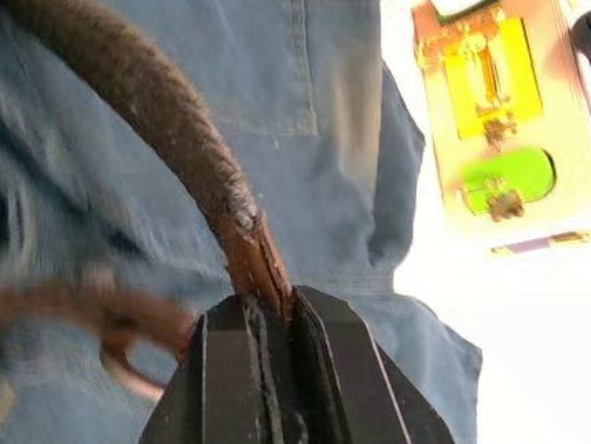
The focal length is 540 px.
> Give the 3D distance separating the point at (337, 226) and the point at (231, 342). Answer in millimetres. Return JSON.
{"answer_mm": 239}
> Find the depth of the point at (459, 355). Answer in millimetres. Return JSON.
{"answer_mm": 458}
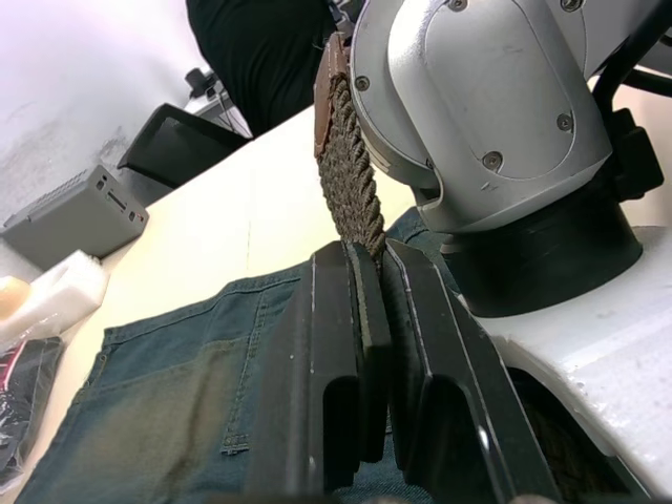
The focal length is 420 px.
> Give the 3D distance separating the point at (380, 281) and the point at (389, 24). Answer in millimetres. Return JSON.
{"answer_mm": 77}
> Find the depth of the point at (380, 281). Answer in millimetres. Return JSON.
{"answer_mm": 84}
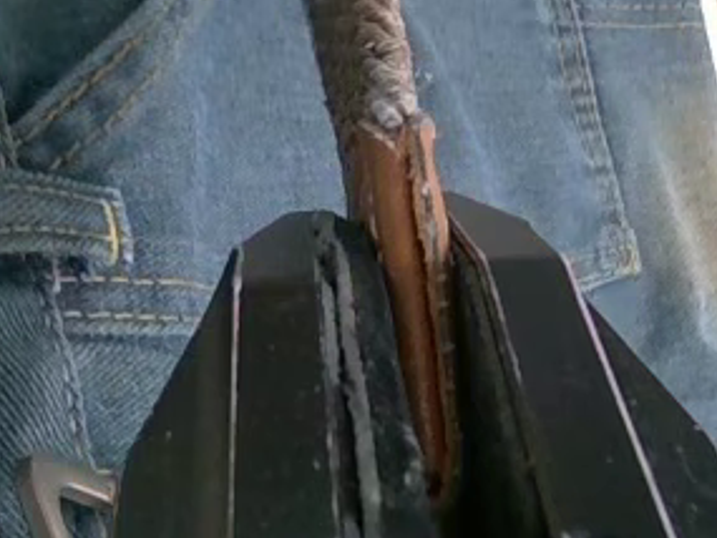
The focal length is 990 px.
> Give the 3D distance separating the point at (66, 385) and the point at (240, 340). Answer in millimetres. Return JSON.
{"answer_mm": 86}
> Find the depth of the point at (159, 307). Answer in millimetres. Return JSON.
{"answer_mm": 167}
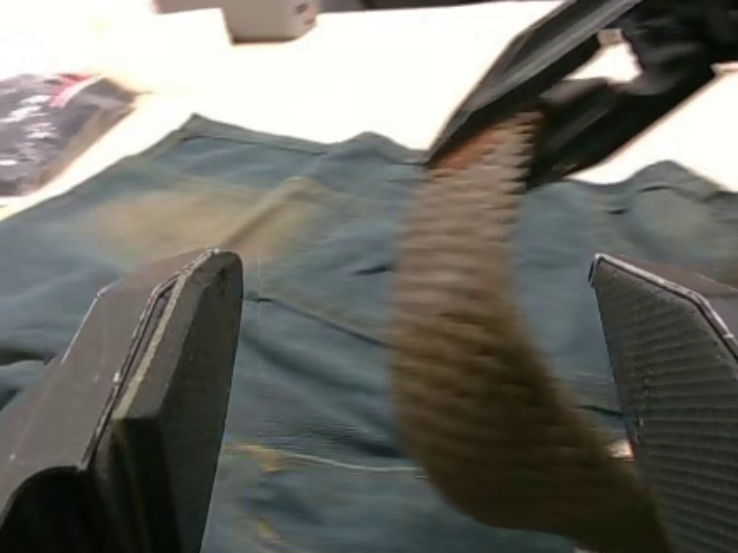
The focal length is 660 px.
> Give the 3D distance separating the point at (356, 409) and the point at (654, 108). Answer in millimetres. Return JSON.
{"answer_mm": 153}
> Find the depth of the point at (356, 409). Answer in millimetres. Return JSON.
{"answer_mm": 259}
